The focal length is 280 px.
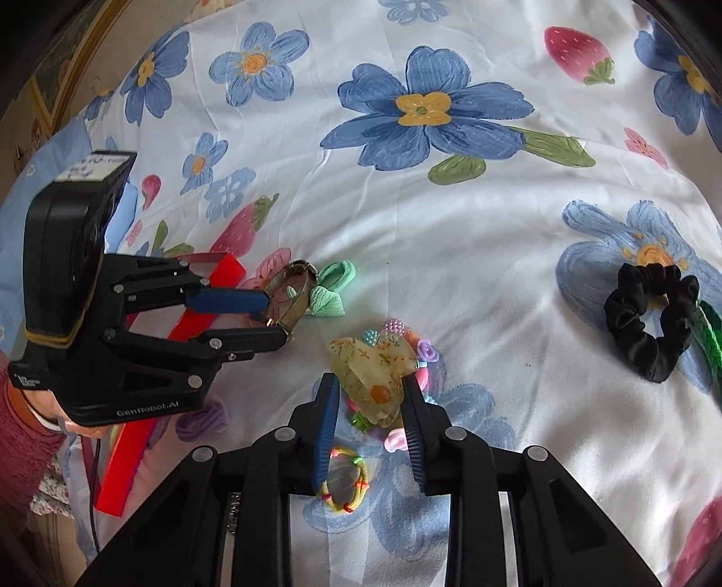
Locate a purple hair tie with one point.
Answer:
[203,417]

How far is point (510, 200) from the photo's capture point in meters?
0.180

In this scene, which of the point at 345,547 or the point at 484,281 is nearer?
the point at 345,547

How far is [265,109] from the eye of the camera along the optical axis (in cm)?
35.5

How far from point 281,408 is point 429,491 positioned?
0.353 feet

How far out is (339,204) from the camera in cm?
23.4

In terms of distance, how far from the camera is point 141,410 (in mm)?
84

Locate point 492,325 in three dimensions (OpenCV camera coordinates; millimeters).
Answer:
(65, 8, 133)

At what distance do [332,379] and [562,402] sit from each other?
0.107m

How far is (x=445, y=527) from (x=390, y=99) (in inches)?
17.73

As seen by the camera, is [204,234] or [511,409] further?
[204,234]

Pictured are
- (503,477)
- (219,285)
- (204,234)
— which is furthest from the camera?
(204,234)

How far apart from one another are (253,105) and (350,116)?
0.595 feet

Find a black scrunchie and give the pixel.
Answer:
(650, 316)

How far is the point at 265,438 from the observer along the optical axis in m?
0.075

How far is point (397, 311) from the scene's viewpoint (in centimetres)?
16.0

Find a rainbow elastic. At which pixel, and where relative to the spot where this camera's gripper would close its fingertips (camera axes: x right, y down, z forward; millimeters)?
(345, 483), offset (-11, 46, -15)

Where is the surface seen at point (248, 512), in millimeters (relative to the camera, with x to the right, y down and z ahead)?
(-27, 46, 47)

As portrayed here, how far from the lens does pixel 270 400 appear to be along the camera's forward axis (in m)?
0.156

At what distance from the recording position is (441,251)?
0.170 m
